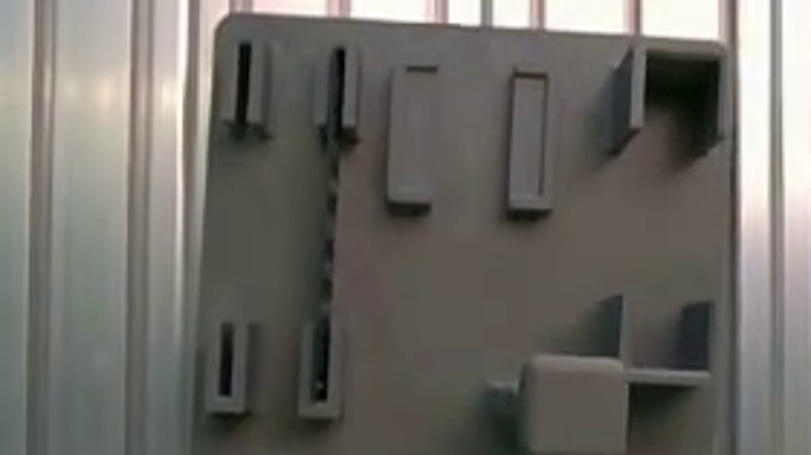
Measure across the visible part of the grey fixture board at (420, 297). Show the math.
Physical size ≈ 19.8 cm
Endpoints: (204, 287), (722, 313)
Size in the image = √((722 - 204)² + (313 - 287)²) = 519 px
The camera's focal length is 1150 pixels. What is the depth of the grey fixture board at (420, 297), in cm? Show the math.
Depth = focal length · physical size / size in the image = 1150 · 19.8 / 519 = 43.9 cm
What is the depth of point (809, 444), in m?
0.46
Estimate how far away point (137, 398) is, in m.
0.46
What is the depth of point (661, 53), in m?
0.42
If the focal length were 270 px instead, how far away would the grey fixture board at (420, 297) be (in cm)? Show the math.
Depth = focal length · physical size / size in the image = 270 · 19.8 / 519 = 10.3 cm
